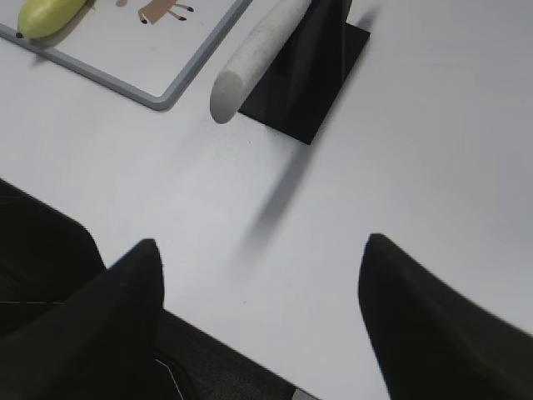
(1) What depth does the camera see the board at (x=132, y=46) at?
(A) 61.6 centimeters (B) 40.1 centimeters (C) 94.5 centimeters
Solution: (B) 40.1 centimeters
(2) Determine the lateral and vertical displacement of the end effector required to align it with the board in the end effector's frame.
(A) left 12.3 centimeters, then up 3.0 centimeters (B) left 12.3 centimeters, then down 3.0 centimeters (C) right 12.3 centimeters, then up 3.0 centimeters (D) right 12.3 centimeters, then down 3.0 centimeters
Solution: (A) left 12.3 centimeters, then up 3.0 centimeters
